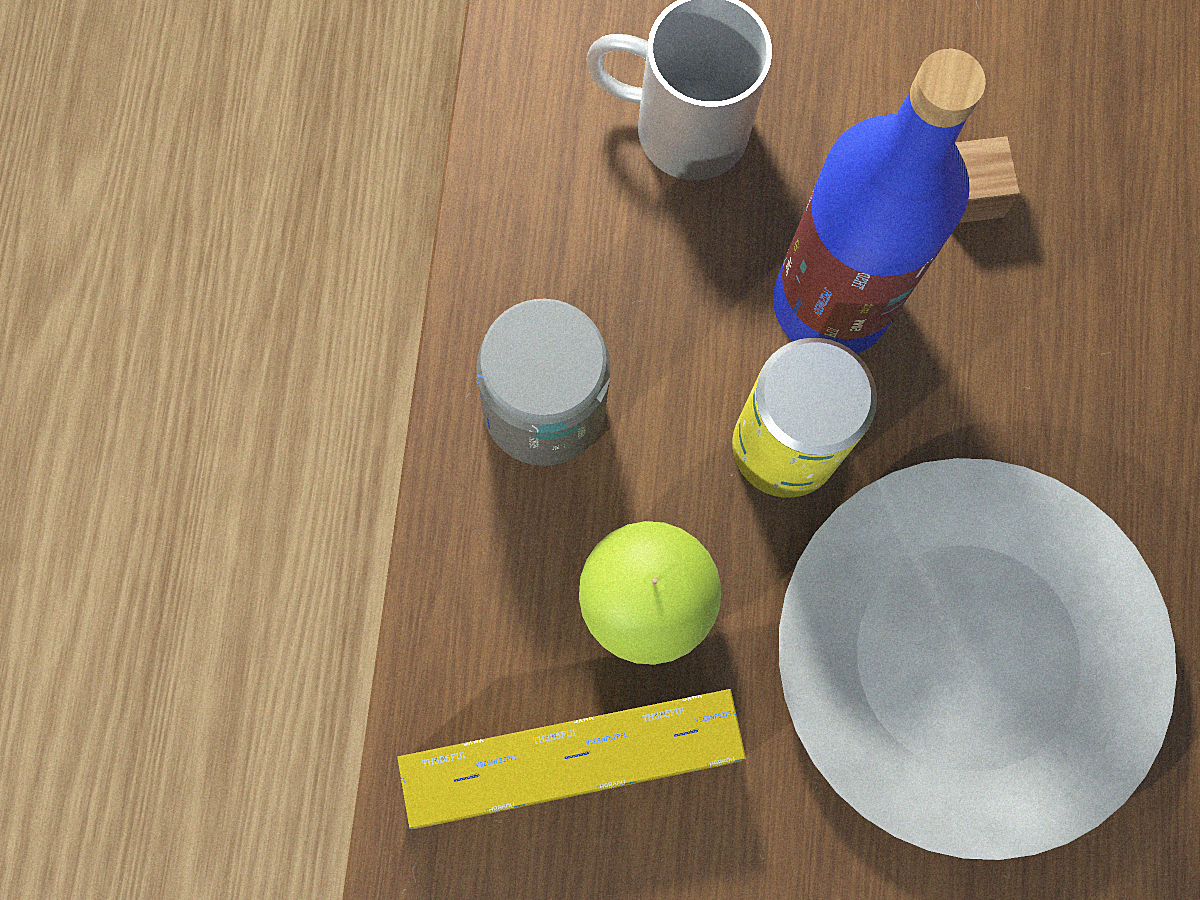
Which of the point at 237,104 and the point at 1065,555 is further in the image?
the point at 237,104

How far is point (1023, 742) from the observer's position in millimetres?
922

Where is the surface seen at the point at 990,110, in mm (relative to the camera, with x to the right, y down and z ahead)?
(255, -221, 1020)

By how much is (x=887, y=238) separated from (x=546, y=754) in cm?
33.7

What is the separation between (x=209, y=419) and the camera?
1795 mm

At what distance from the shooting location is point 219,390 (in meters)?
1.803

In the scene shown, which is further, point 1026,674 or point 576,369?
point 1026,674

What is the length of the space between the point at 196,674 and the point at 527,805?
0.924 meters

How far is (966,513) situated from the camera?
946 millimetres

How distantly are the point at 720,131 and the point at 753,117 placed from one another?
34 mm

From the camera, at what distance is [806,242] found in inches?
33.96

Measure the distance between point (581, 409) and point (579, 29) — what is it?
302 mm

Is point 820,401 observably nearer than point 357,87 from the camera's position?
Yes

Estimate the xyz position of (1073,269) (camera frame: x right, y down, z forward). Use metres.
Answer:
(0.301, -0.115, 0.996)

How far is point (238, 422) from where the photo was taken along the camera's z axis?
5.890ft

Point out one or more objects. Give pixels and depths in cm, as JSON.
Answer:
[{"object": "plate", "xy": [977, 659], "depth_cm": 93.2}, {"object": "box", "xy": [570, 759], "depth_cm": 87.0}]

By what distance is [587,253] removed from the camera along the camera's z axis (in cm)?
98.9

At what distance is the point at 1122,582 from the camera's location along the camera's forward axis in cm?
93.2
